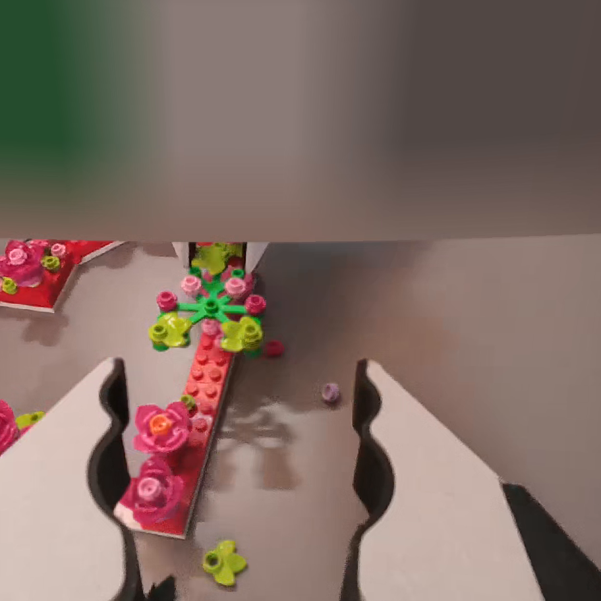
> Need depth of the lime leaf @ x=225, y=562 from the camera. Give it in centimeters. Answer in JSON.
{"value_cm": 17.0}
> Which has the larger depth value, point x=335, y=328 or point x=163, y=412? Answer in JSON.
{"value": "point x=335, y=328"}
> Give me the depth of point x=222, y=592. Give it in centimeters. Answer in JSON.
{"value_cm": 16.6}
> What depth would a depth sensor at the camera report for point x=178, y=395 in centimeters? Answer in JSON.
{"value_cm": 22.2}
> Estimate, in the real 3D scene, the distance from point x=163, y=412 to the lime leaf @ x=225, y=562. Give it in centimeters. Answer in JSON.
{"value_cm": 5.9}
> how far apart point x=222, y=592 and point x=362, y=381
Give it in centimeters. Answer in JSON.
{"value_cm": 10.0}
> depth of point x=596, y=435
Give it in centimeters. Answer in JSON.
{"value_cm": 20.6}
